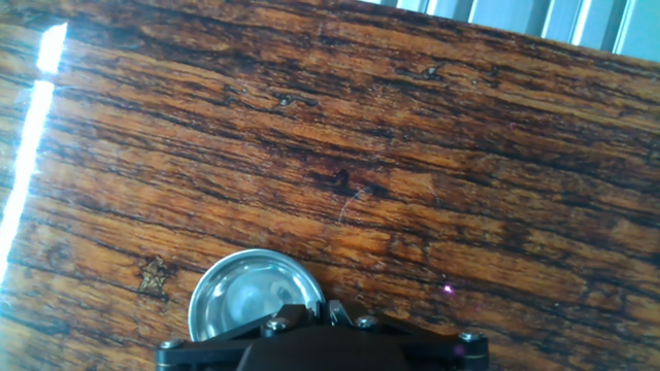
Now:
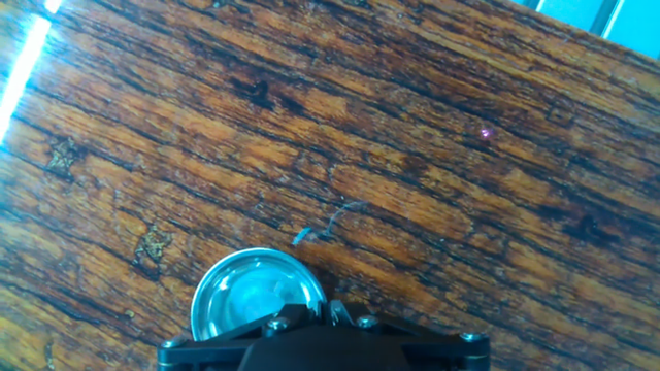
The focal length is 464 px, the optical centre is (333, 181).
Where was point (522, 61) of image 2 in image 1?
[611, 108]
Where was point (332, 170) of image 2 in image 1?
[428, 249]
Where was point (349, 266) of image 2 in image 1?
hidden
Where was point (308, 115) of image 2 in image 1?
[395, 197]
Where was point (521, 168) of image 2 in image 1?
[627, 218]
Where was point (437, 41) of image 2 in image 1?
[519, 102]
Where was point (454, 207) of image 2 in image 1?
[563, 269]
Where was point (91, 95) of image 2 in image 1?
[173, 211]
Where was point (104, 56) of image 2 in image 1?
[179, 170]
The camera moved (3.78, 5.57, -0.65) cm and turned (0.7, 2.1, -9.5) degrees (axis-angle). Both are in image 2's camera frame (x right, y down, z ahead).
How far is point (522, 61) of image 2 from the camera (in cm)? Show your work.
In image 1: (611, 108)
Lens distortion: small
Without the rotation = (611, 108) rotated by (-0.7, -2.1, 9.5) degrees = (596, 160)
Disparity in y = 160 - 61 = 99 px
Pixels from centre = 160 - 181 = -21 px
Depth = (focal length * move down - pixels from centre * move ahead) / disparity = (464 * 5.57 - (-21) * (-0.65)) / 99 = (2584.48 - 13.65) / 99 = 2570.83 / 99 = 26.0 cm
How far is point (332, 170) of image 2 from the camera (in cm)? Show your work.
In image 1: (428, 249)
Lens distortion: small
Without the rotation = (428, 249) rotated by (-0.7, -2.1, 9.5) degrees = (398, 268)
Disparity in y = 268 - 170 = 98 px
Pixels from centre = 268 - 181 = 87 px
Depth = (focal length * move down - pixels from centre * move ahead) / disparity = (464 * 5.57 - 87 * (-0.65)) / 98 = (2584.48 - (-56.55)) / 98 = 2641.03 / 98 = 26.9 cm
